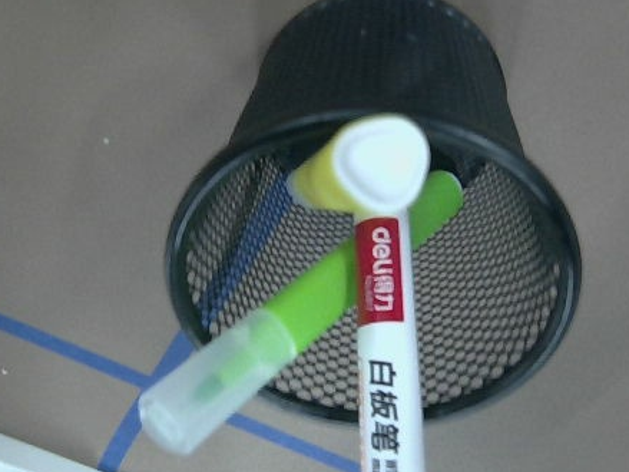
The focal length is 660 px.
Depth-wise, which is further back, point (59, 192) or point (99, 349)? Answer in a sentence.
I'd go with point (99, 349).
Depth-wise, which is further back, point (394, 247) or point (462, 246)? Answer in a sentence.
I'd go with point (462, 246).
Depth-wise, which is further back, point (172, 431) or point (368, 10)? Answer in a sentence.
I'd go with point (368, 10).
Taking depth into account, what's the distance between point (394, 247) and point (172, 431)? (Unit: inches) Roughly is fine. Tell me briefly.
2 inches or so.
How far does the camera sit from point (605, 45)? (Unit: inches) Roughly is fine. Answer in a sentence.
The camera is 8 inches from point (605, 45).
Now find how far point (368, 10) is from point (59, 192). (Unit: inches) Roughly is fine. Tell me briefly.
Looks like 5 inches.
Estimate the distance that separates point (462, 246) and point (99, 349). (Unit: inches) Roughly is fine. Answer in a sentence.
I'd say 7 inches.
